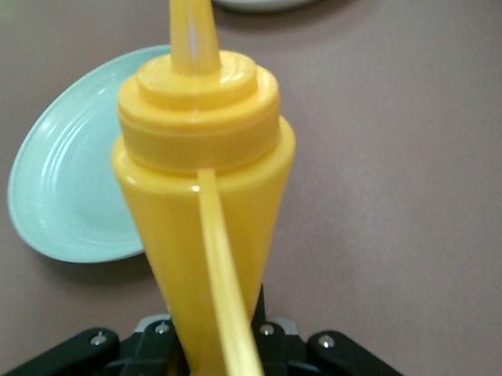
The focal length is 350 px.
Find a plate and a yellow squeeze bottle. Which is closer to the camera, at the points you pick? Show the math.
Plate: pixel (67, 208), depth ≈ 26.4 cm
Yellow squeeze bottle: pixel (205, 149), depth ≈ 8.5 cm
Compare the depths: 8.5 < 26.4
Closer to the camera: yellow squeeze bottle
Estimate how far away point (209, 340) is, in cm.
10.8
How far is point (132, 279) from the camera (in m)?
0.23
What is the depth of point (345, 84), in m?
0.27
